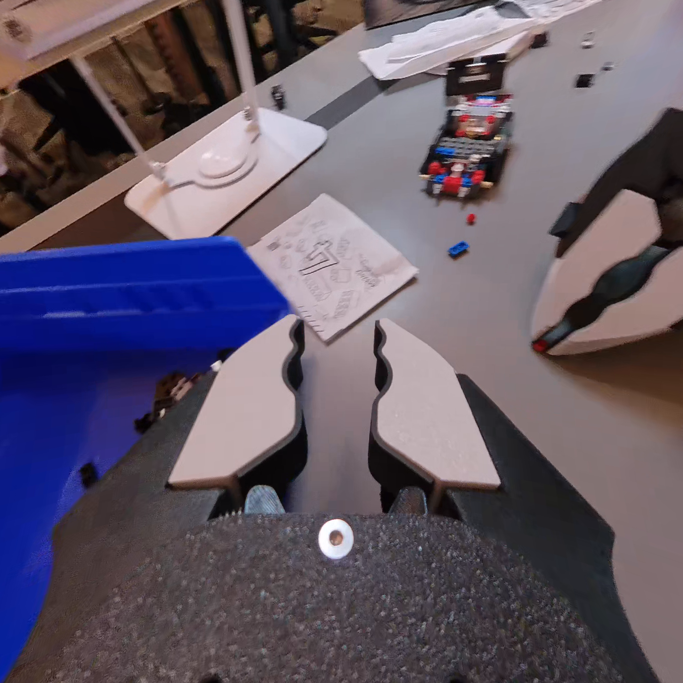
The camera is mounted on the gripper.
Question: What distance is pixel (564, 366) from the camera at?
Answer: ~19.1 cm.

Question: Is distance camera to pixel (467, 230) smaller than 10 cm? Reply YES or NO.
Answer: NO.

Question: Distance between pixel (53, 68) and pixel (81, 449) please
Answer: ~218.8 cm.

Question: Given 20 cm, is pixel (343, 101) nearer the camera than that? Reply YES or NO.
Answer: NO.

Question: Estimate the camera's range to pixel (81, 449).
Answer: ~21.8 cm.

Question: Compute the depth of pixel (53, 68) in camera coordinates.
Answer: ~139.0 cm.

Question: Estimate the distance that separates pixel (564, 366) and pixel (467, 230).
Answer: ~13.6 cm.

